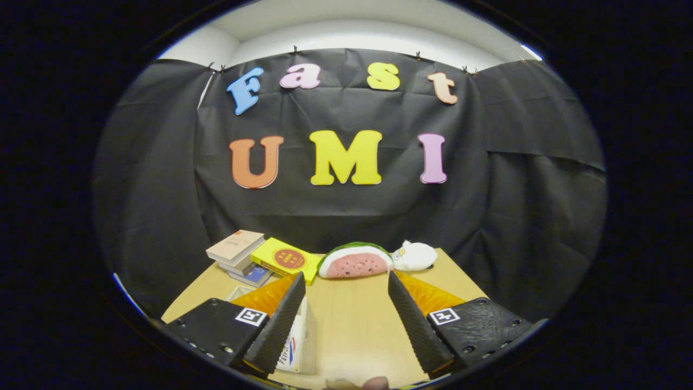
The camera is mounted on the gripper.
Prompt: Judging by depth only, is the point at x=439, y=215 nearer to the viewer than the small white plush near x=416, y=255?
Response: no

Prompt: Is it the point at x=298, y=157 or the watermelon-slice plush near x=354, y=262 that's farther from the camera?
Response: Looks like the point at x=298, y=157.

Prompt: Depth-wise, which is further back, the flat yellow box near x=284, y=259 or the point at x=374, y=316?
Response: Looks like the flat yellow box near x=284, y=259.

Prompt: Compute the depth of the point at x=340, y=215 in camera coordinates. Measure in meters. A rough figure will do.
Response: Estimated at 0.87 metres.

